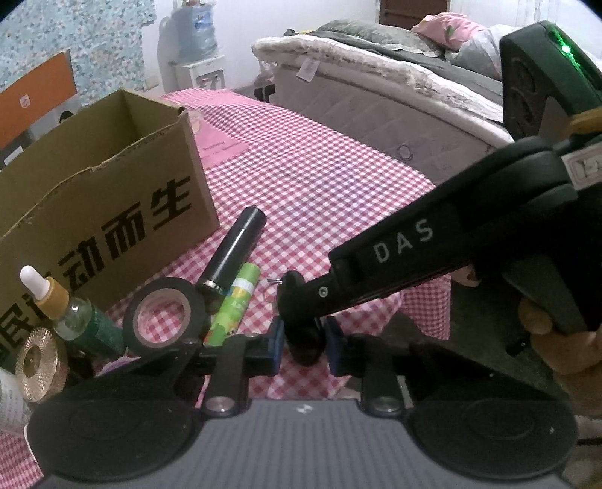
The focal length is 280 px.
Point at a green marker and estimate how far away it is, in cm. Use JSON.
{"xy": [226, 321], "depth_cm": 17.1}
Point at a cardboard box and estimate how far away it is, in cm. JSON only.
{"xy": [109, 197], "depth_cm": 13.2}
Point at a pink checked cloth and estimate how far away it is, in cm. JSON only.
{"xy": [320, 186], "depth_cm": 27.0}
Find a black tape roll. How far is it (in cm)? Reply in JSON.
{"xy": [174, 289], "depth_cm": 17.7}
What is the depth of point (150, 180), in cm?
14.9
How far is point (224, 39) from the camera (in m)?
1.488
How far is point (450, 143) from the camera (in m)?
0.434
